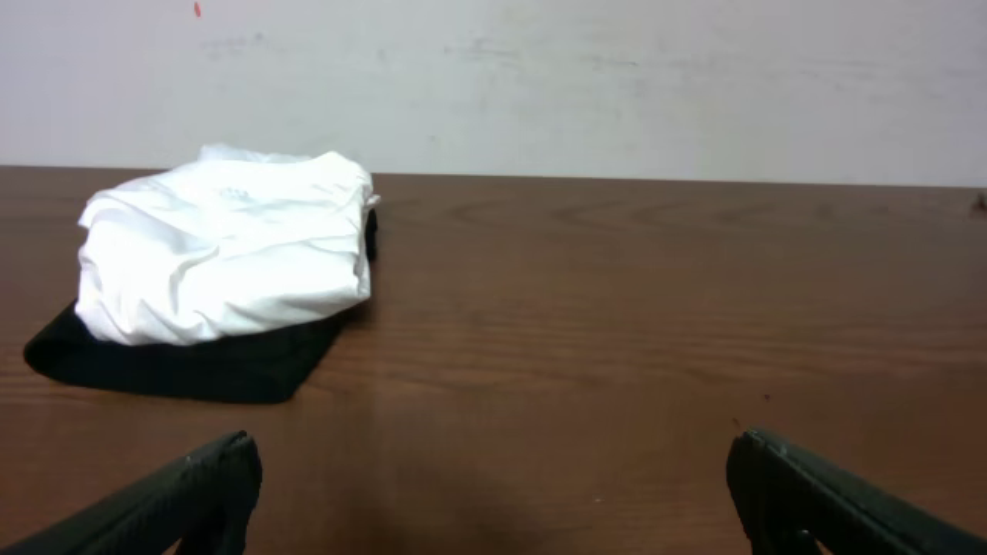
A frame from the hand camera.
Input: Tell the distance of the fingers tips to the black fabric at (244, 369). In centimetres, please.
Output: 26.2cm.
